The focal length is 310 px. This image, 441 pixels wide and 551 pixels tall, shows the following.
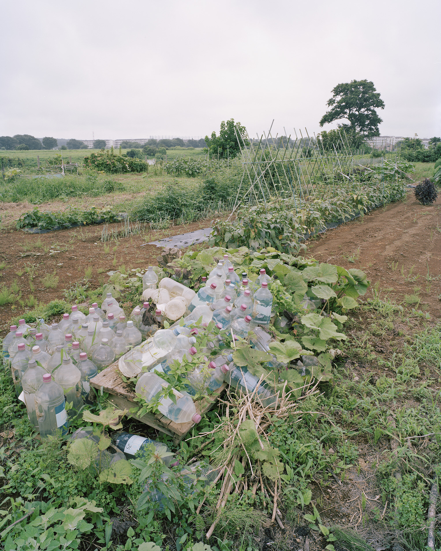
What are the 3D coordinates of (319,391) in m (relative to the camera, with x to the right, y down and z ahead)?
(0.76, 0.89, 2.37)

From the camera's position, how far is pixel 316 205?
7.16m

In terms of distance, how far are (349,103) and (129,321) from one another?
44927 millimetres

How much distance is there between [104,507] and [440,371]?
261 cm

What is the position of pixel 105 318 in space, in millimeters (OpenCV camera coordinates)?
(-983, 369, 2615)

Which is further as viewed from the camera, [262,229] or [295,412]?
[262,229]

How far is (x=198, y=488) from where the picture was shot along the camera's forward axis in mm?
1536

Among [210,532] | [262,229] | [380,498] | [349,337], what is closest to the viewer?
[210,532]

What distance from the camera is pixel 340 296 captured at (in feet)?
10.7

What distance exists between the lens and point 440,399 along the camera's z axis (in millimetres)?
2238

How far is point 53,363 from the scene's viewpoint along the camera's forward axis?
1880mm

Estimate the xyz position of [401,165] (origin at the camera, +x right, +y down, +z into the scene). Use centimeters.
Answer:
(710, -431, 1203)

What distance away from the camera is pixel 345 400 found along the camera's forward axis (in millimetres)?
2258

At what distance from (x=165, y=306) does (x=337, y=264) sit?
3.08 meters

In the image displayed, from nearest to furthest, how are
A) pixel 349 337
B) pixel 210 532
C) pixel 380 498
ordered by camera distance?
pixel 210 532 < pixel 380 498 < pixel 349 337

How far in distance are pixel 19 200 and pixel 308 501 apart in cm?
1148

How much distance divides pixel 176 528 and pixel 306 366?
4.50 ft

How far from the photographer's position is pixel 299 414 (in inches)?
81.2

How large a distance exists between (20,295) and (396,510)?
13.5ft

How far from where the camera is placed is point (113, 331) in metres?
2.35

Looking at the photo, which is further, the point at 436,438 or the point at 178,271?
the point at 178,271

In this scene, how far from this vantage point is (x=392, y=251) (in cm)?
548

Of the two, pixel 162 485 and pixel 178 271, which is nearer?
pixel 162 485
